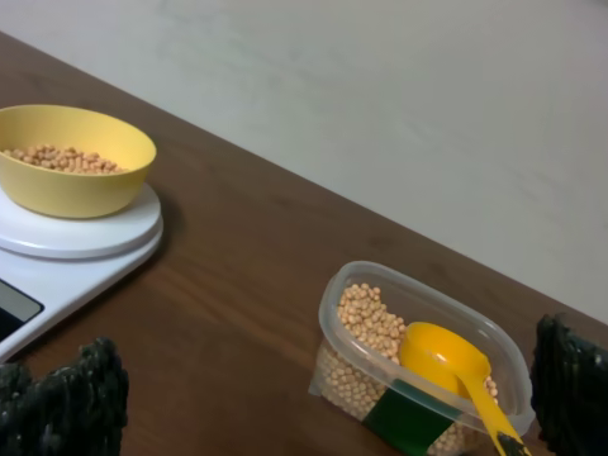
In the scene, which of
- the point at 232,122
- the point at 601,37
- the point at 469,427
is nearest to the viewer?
the point at 469,427

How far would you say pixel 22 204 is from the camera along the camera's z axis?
0.977 feet

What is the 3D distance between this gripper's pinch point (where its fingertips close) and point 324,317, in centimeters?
18.3

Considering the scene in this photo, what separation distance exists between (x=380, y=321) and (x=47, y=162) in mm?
289

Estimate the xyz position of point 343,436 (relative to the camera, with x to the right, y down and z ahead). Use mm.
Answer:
(28, 145, 284)

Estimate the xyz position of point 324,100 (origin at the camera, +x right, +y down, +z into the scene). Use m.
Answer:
(0.030, -0.180, 0.578)

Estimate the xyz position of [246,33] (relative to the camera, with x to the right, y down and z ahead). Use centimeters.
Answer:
(-8.0, -27.2, 57.4)

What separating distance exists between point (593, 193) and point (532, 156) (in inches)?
3.67

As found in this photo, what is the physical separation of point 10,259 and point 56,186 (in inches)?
2.24

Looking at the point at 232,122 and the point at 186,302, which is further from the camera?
the point at 232,122

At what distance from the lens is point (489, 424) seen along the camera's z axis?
0.766ft

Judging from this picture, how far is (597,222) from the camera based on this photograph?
53.5 centimetres

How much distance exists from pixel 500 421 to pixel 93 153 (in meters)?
0.369

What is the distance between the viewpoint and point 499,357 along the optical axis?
0.324 m

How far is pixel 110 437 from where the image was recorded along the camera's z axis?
0.095 metres

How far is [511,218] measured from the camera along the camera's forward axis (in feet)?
1.860

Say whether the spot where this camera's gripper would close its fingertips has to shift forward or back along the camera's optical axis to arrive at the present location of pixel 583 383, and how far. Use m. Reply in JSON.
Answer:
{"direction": "back", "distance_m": 0.022}

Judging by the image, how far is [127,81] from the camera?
0.665m

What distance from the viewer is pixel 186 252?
38.9cm

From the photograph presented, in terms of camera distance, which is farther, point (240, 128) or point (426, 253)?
point (240, 128)

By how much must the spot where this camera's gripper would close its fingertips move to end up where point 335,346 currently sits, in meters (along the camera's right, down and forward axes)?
(0.017, 0.041, 0.168)

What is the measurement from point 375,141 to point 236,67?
229 mm

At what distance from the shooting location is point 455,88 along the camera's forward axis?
1.712 feet

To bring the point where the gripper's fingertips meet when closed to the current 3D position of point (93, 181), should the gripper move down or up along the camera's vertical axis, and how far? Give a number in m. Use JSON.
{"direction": "up", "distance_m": 0.067}

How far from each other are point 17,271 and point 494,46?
0.537 meters

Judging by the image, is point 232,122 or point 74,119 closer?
point 74,119

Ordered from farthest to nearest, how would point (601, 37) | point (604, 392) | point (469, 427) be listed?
point (601, 37) > point (469, 427) > point (604, 392)
